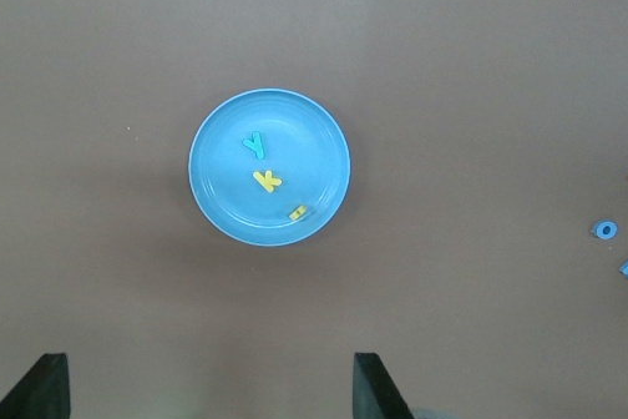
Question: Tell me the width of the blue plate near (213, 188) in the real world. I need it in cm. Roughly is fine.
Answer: 20 centimetres

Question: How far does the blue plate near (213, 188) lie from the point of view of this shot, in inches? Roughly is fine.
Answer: 24 inches

